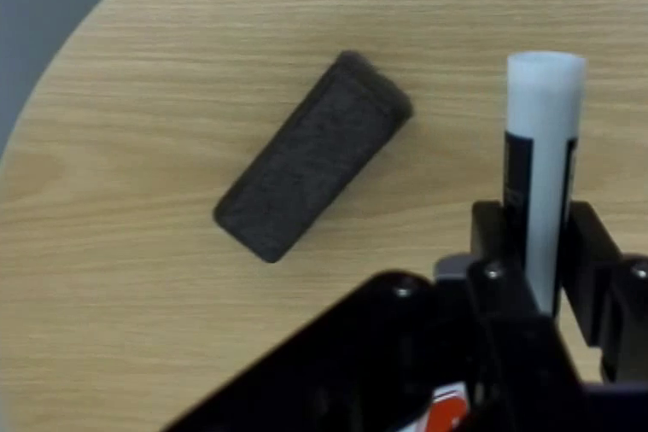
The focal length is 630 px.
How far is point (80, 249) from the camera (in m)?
0.43
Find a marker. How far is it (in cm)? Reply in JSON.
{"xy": [545, 74], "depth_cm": 14.6}
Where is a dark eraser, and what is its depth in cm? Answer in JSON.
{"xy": [353, 111], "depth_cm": 33.1}
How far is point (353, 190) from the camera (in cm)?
37.8
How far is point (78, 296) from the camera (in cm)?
44.4
